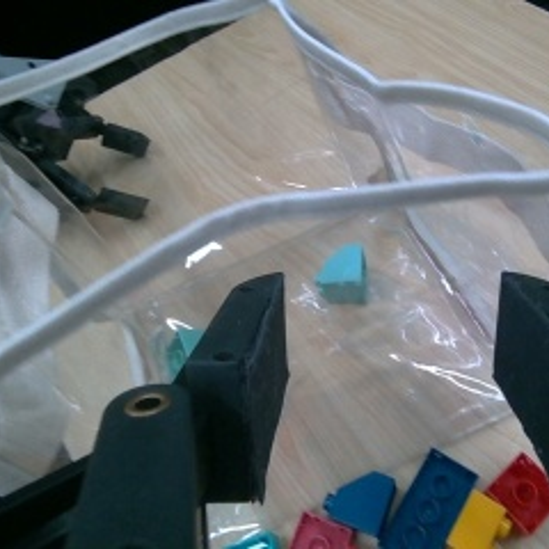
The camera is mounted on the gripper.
[request] Relative to the loose bricks, is the camera's pointing error a leftward one?
A) yes
B) no
[reply] A) yes
[request] The loose bricks would fall on which page of a book spread, left or right, if the image is printed mirrored?
A) left
B) right
[reply] A) left
